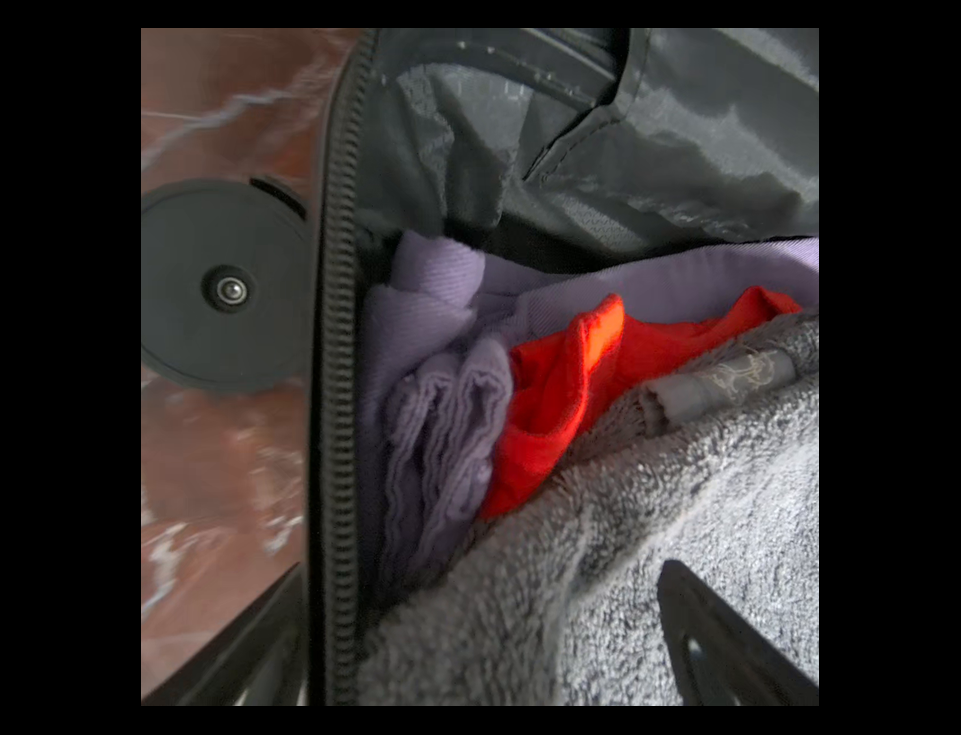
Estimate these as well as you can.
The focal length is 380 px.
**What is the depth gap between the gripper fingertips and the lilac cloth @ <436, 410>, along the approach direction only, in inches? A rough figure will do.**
1 in

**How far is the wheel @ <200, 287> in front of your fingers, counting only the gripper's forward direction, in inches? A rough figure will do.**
2 in

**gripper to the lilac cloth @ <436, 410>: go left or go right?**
Left

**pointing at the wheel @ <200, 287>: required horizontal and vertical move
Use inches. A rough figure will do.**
Left: 3 in and up: 2 in

